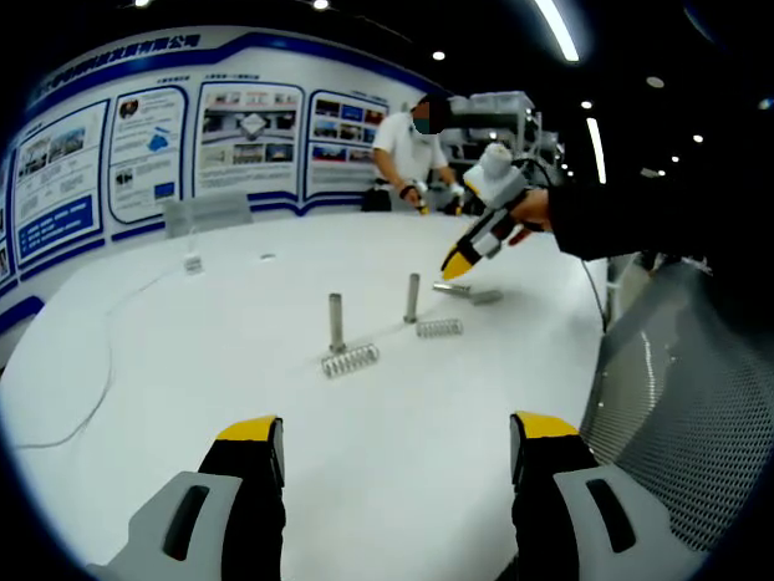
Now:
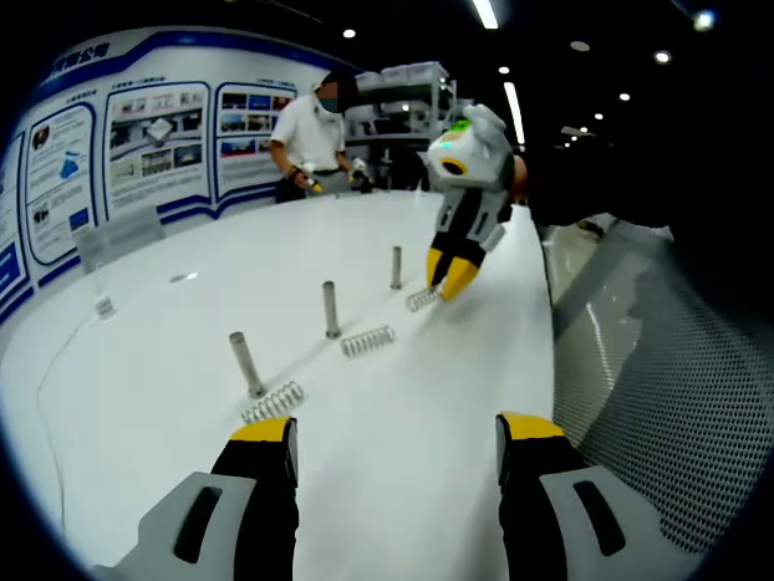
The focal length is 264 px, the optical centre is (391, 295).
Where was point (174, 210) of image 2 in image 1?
[262, 201]
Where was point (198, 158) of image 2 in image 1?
[289, 157]
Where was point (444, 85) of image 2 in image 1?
[530, 116]
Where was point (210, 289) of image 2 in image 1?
[301, 269]
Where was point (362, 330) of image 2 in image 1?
[436, 318]
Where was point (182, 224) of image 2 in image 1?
[269, 214]
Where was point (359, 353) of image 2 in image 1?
[430, 337]
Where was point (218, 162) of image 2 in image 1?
[308, 164]
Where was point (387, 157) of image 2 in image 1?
hidden
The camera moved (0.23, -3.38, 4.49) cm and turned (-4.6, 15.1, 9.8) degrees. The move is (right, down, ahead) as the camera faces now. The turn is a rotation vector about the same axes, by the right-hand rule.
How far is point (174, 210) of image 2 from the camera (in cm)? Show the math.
Same point in image 1: (262, 201)
Lens distortion: too large to triangulate
Estimated depth ≈ 146.1 cm
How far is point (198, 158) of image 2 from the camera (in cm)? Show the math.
Same point in image 1: (289, 157)
Lens distortion: too large to triangulate
Estimated depth ≈ 147.6 cm
